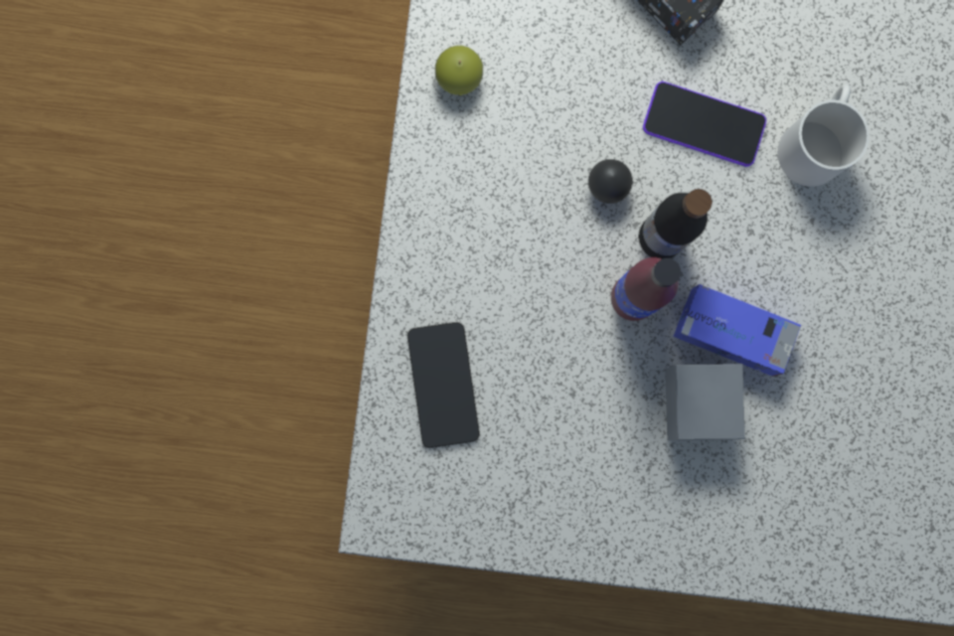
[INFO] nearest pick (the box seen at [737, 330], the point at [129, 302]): The box seen at [737, 330].
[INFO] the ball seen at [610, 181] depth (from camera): 1.64 metres.
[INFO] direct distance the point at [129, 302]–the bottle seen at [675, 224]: 1.17 metres.
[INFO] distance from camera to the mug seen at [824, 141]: 1.71 metres.
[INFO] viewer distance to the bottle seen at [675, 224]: 1.52 metres.
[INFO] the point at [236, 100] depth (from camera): 2.38 metres.
